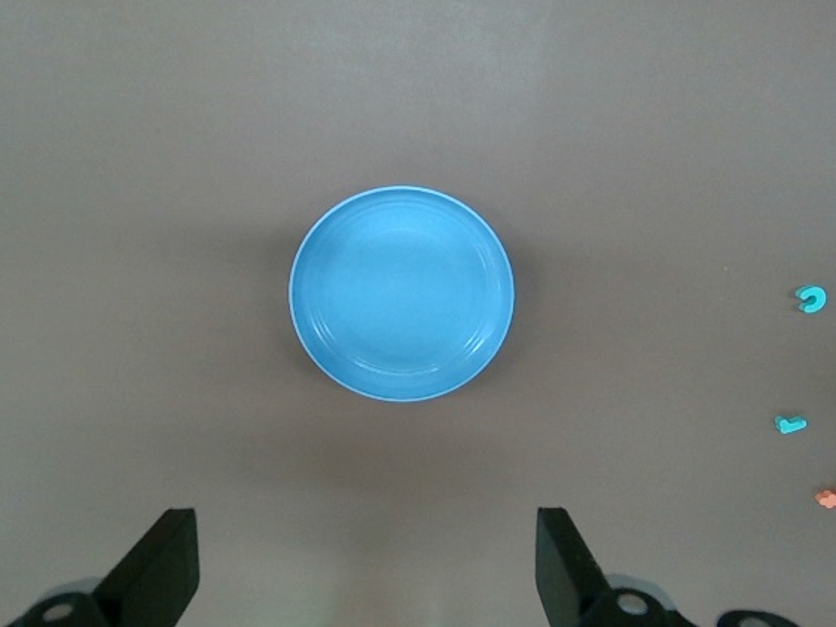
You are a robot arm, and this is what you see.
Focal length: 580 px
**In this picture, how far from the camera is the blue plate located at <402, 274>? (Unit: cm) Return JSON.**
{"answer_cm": 52.1}

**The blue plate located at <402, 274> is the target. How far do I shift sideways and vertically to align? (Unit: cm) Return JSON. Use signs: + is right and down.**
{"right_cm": 0.7, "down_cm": -5.6}

